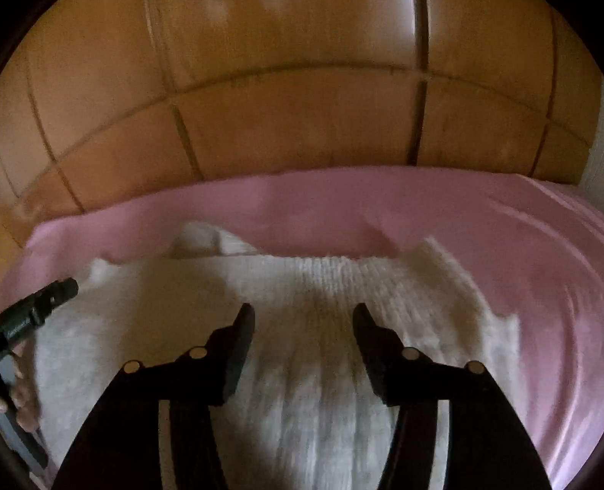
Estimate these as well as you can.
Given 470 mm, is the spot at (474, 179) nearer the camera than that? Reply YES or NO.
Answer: YES
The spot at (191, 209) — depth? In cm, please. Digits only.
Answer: 34.7
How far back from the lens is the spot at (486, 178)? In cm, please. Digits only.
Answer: 33.1
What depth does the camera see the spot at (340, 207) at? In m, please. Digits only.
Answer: 0.308
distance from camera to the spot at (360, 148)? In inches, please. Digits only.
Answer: 15.8
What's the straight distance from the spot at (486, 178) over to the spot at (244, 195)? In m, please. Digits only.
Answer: 0.440
